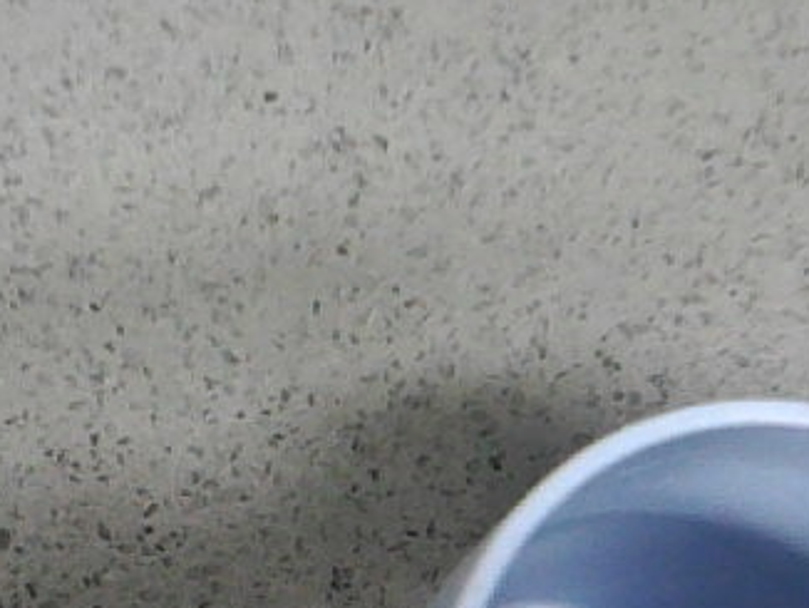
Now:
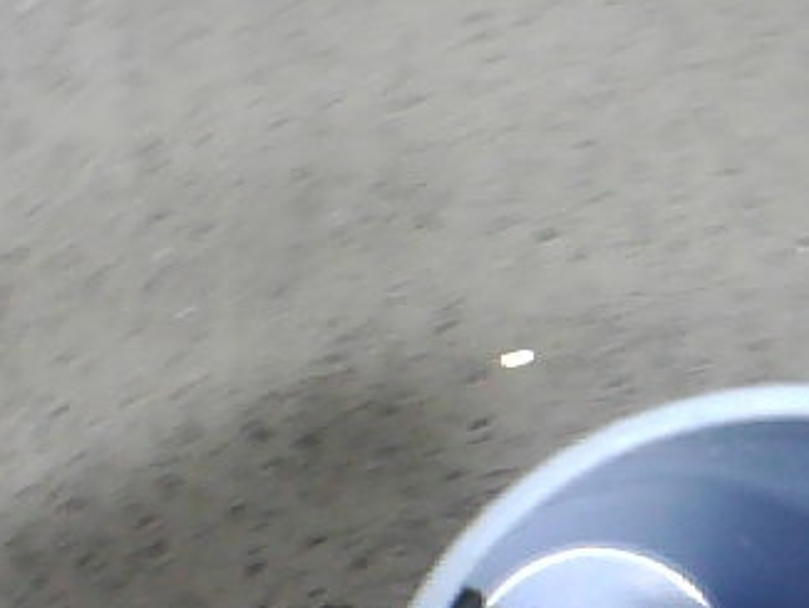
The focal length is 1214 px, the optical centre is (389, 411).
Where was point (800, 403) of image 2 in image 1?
moved
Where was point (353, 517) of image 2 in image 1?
hidden
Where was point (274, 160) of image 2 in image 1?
[656, 87]
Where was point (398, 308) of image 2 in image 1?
[767, 261]
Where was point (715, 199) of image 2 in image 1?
out of view
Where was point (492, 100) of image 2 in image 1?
out of view
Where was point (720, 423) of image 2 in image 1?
moved
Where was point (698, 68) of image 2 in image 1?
out of view
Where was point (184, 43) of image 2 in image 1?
out of view
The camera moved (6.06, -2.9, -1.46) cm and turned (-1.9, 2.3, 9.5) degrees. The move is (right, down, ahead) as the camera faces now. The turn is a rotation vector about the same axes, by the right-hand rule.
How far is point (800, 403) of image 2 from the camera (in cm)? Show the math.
In image 1: it moved, so can't triangulate
Depth by eye ≈ 12.2 cm
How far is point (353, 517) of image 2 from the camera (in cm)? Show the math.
In image 1: hidden, so can't triangulate
Depth by eye ≈ 26.3 cm
